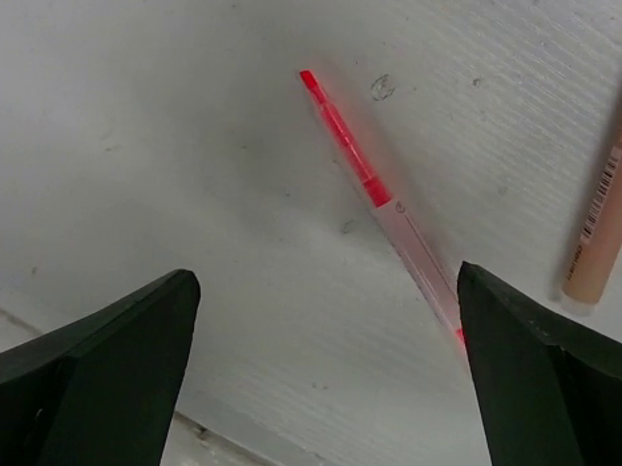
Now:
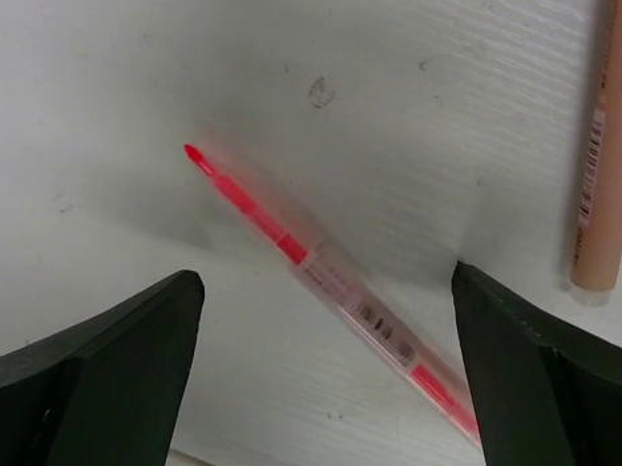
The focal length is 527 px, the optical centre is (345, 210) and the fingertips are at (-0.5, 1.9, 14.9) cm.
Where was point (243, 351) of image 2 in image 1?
[247, 312]
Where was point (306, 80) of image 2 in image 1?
[372, 74]
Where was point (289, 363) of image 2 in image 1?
[288, 330]
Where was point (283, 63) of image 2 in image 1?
[355, 55]
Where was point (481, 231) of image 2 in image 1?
[493, 236]
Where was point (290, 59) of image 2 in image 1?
[361, 52]
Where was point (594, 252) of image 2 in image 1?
[588, 269]
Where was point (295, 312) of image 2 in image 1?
[307, 284]
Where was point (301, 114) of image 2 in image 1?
[359, 103]
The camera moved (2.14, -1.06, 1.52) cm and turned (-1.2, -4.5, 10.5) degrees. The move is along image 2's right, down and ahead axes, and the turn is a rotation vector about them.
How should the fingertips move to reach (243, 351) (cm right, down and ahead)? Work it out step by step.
Same point in image 1: (247, 312)
Lens distortion: small
Corrected for the turn = (247, 312) rotated by (1.2, 4.5, -10.5) degrees = (308, 312)
Parallax in x = 308 − 243 = 65 px
Pixels from centre = 308 − 345 = -37 px
Depth = (focal length × move right − pixels from centre × move ahead) / parallax = (527 × 2.14 − (-37) × 1.52) / 65 = (1127.78 − (-56.24)) / 65 = 1184.02 / 65 = 18.2 cm
Right of the camera = (x − centre x) × depth / focal length = (243 − 345) × 18.2 / 527 = -3.5 cm
Down from the camera = (y − centre y) × depth / focal length = (351 − 210) × 18.2 / 527 = 4.9 cm
From the fingertips = (right, down, depth) − fingertips = (-3.5, 4.9, 18.2) − (-0.5, 1.9, 14.9) = (-3.0, 3.0, 3.3) cm
Between the fingers? no
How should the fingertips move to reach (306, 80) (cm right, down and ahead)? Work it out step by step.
Same point in image 1: (372, 74)
Lens distortion: small
Corrected for the turn = (372, 74) rotated by (1.2, 4.5, -10.5) degrees = (387, 55)
Parallax in x = 387 − 306 = 81 px
Pixels from centre = 387 − 345 = 42 px
Depth = (focal length × move right − pixels from centre × move ahead) / parallax = (527 × 2.14 − 42 × 1.52) / 81 = (1127.78 − 63.84) / 81 = 1063.94 / 81 = 13.1 cm
Right of the camera = (x − centre x) × depth / focal length = (306 − 345) × 13.1 / 527 = -1.0 cm
Down from the camera = (y − centre y) × depth / focal length = (80 − 210) × 13.1 / 527 = -3.2 cm
From the fingertips = (right, down, depth) − fingertips = (-1.0, -3.2, 13.1) − (-0.5, 1.9, 14.9) = (-0.5, -5.1, -1.8) cm
Between the fingers? no
